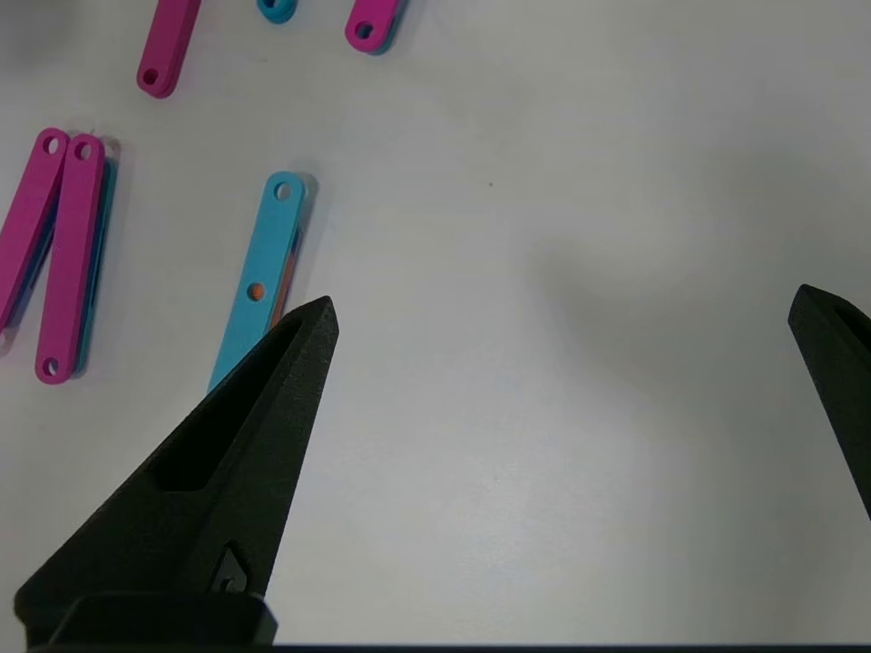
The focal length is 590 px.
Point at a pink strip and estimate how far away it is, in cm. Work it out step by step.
Pixel: (76, 220)
Endpoints: (53, 384), (88, 134)
Size in the image = sqrt((88 - 53)**2 + (384 - 134)**2) = 252 px
True size ~ 12.9 cm
Depth = focal length * true size / size in the image = 590 * 12.9 / 252 = 30.2 cm
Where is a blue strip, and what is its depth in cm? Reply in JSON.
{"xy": [278, 216], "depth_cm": 28.1}
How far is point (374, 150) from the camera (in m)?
0.289
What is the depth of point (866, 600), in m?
0.240
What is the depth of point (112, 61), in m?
0.316
